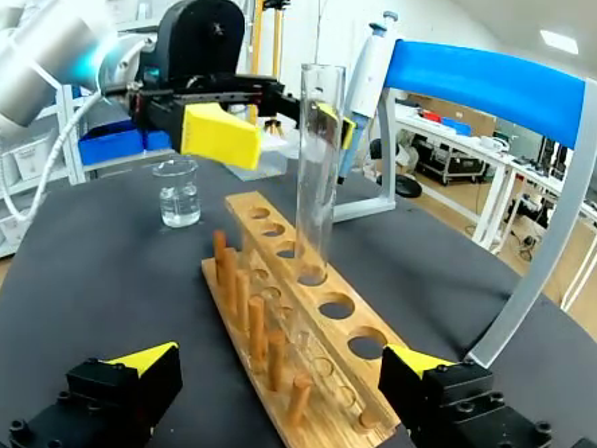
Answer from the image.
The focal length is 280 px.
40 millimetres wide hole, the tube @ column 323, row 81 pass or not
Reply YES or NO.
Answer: YES
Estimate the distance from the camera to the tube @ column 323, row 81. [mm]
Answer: About 106 millimetres
